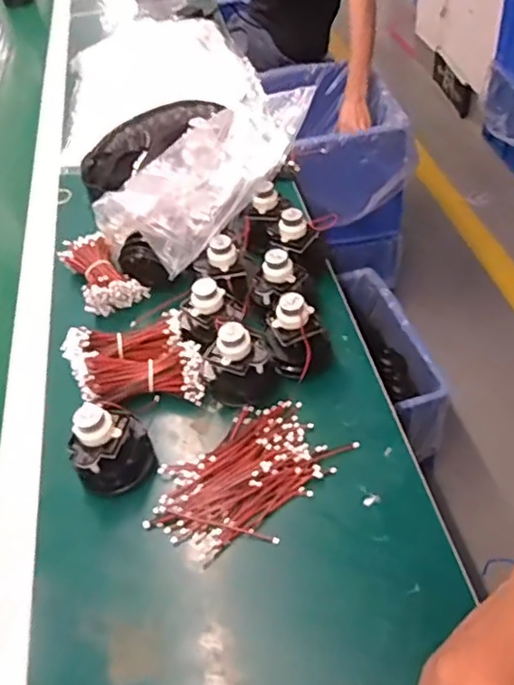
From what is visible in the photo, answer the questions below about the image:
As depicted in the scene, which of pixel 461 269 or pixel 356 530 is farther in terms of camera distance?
pixel 461 269

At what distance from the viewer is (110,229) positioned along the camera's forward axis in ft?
2.47

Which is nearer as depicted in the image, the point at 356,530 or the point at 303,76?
the point at 356,530

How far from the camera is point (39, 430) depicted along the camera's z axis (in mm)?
629

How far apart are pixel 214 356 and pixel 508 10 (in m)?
1.98

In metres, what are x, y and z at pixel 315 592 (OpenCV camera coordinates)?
(0.047, 0.199, 0.477)

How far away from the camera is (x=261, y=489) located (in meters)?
0.54

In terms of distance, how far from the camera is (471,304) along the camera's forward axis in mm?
1742

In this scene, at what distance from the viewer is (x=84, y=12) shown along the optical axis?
148.6 centimetres

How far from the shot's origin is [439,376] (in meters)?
1.13

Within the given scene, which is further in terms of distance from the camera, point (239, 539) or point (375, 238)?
point (375, 238)

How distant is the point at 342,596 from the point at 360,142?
1.04m

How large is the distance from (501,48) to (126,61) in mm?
1510

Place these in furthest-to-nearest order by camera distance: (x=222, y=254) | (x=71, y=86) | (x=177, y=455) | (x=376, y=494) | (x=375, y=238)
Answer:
(x=375, y=238) > (x=71, y=86) > (x=222, y=254) > (x=177, y=455) > (x=376, y=494)

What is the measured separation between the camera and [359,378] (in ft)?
2.00

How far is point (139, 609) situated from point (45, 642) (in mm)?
72

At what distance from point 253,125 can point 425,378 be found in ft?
2.36

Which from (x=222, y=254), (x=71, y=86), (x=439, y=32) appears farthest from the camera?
(x=439, y=32)

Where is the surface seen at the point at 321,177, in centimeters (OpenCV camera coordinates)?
(14.4, -36.5, 132.2)

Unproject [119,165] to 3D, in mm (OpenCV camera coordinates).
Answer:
(-202, -262, 906)

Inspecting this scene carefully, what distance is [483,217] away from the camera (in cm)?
174.2

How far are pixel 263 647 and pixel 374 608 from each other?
9.0cm

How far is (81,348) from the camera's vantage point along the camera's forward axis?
24.88 inches
